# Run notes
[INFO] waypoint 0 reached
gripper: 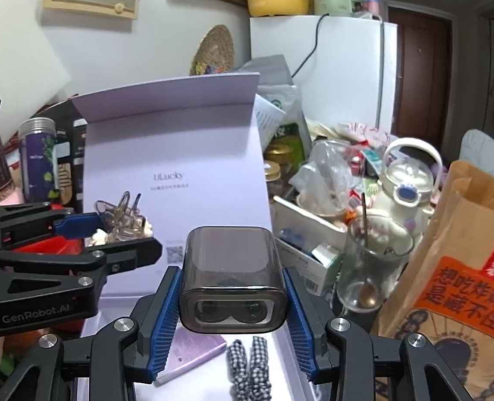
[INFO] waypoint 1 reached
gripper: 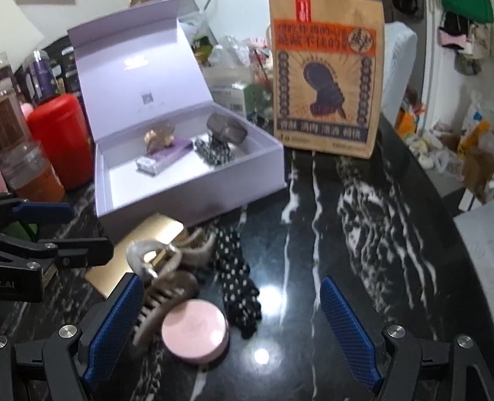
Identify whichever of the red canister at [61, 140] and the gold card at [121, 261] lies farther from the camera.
The red canister.
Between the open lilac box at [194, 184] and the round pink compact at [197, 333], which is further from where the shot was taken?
The open lilac box.
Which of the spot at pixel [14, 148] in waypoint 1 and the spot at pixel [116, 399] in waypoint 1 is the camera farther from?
The spot at pixel [14, 148] in waypoint 1.
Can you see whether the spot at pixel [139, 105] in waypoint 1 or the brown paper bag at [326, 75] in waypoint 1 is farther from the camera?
The spot at pixel [139, 105] in waypoint 1.
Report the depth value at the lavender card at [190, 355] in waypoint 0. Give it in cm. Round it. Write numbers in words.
Twenty-five centimetres.
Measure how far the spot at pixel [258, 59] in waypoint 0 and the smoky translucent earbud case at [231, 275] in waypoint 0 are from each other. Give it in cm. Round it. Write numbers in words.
Forty-four centimetres.
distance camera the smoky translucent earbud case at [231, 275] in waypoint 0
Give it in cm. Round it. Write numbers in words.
Ten centimetres.
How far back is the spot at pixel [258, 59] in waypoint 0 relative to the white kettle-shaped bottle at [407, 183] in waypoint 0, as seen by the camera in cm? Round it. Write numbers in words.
Twelve centimetres.
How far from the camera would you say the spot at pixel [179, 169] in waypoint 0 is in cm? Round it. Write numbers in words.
Thirty centimetres.
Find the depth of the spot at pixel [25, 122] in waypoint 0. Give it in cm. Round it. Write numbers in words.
Twenty-six centimetres.
